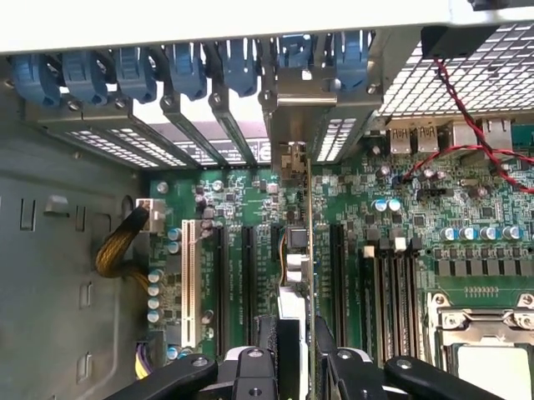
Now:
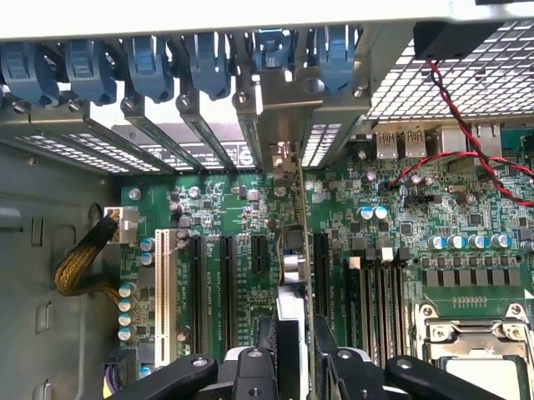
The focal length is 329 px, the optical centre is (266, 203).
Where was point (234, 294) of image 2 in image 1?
[254, 281]
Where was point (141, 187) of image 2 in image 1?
[168, 181]
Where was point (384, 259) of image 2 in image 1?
[397, 249]
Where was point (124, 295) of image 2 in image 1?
[153, 280]
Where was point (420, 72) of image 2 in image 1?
[429, 71]
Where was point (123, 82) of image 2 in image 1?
[162, 83]
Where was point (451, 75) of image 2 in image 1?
[460, 73]
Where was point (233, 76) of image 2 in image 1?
[259, 76]
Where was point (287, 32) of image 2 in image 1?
[308, 37]
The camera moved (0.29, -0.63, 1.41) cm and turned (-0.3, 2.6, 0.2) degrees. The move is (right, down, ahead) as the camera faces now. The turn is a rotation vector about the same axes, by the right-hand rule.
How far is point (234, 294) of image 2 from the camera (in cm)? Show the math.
Same point in image 1: (254, 281)
Lens distortion: small
Without the rotation = (254, 281) rotated by (0.3, -2.6, -0.2) degrees = (239, 279)
Shift in y = 279 − 294 = -15 px
Pixels from centre = 279 − 203 = 76 px
Depth = (focal length × move down − pixels from centre × move ahead) / shift = (329 × (-0.63) − 76 × 1.41) / (-15) = (-207.27 − 107.16) / (-15) = -314.43 / (-15) = 21.0 cm
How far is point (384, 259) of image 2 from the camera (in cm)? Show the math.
Same point in image 1: (397, 249)
Lens distortion: small
Without the rotation = (397, 249) rotated by (0.3, -2.6, -0.2) degrees = (380, 246)
Shift in y = 246 − 259 = -13 px
Pixels from centre = 246 − 203 = 43 px
Depth = (focal length × move down − pixels from centre × move ahead) / shift = (329 × (-0.63) − 43 × 1.41) / (-13) = (-207.27 − 60.63) / (-13) = -267.9 / (-13) = 20.6 cm
